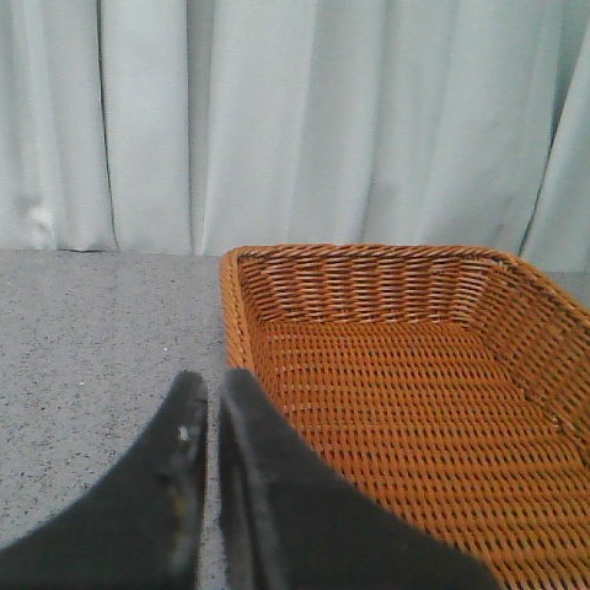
Operator: What advance is still needed to bring the fingertips level with the brown basket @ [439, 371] (inches)? A rough figure will do. Spell it out.
Robot: Eleven inches.
Operator: Is the brown basket to the gripper's left or to its right?
Robot: Right.
